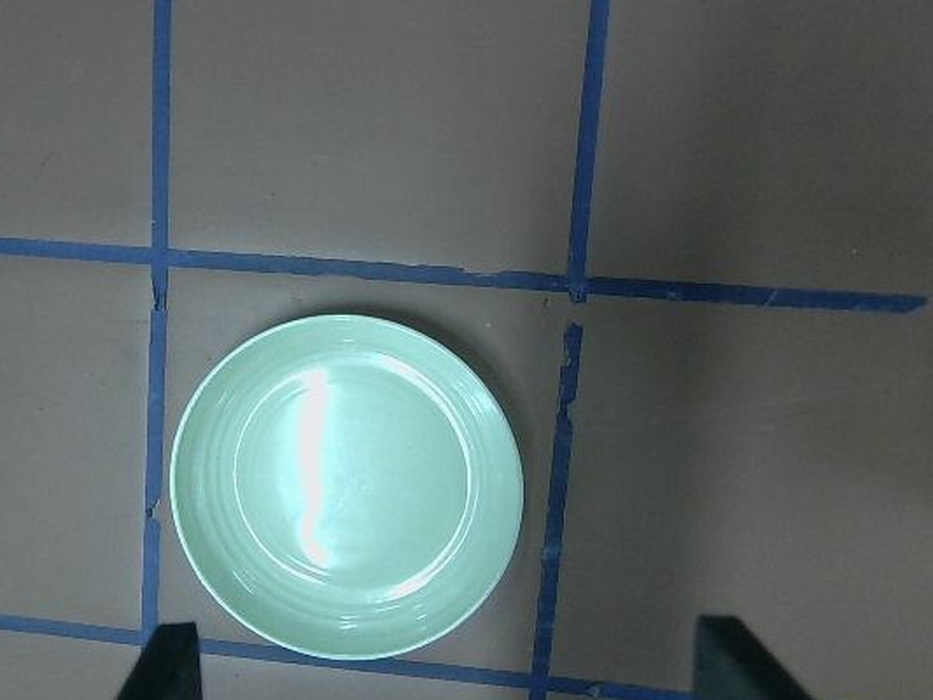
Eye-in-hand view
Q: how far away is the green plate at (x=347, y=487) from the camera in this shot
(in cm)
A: 48.4 cm
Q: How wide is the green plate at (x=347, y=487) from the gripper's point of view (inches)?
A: 8.1 in
